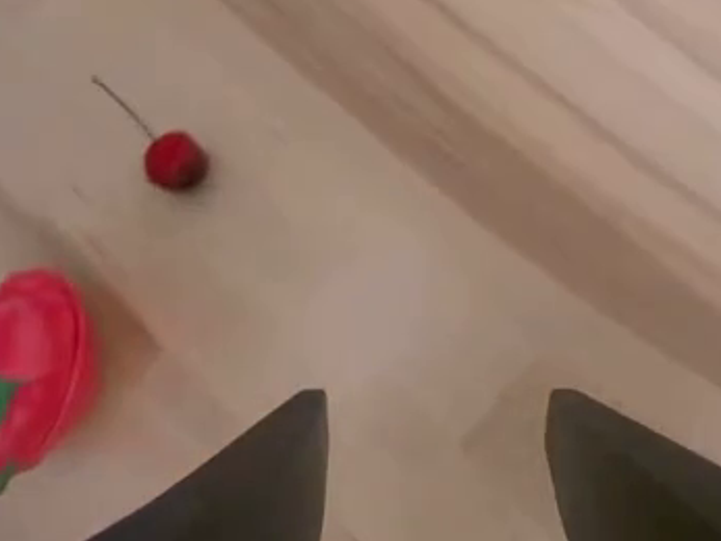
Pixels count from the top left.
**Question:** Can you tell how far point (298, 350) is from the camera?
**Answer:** 9.6 in

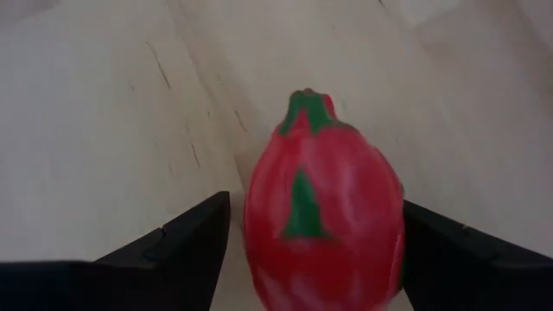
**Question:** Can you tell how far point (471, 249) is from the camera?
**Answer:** 2.5 in

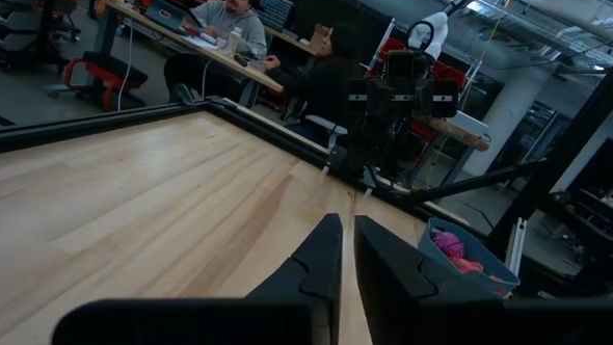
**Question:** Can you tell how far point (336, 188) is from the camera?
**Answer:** 26.5 in

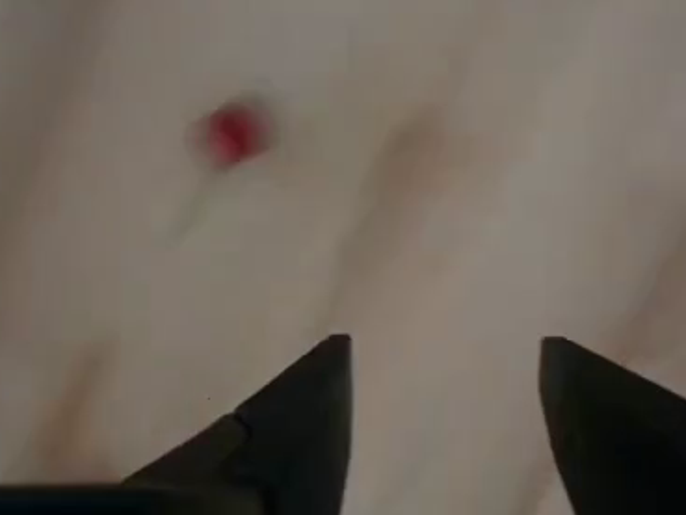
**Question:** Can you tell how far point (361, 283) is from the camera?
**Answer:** 9.9 in

